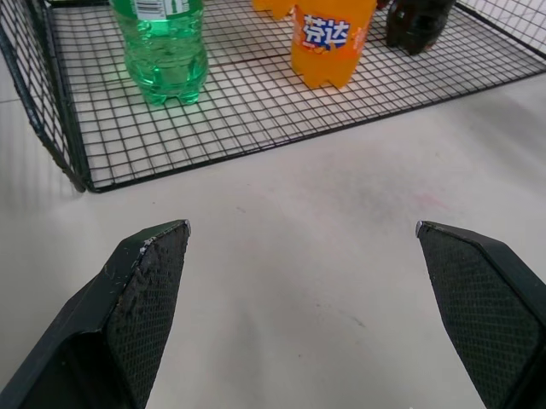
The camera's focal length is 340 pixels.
Prompt: Is the spot at pixel <466, 216> more in the foreground than the spot at pixel <281, 89>? Answer yes or no.
Response: yes

Prompt: Who is nearer to the camera, the spot at pixel <128, 28> or the spot at pixel <447, 311>?
Response: spot at pixel <447, 311>

Prompt: Is the spot at pixel <344, 371> more in the foreground than the spot at pixel <221, 96>? Answer yes or no.
Response: yes

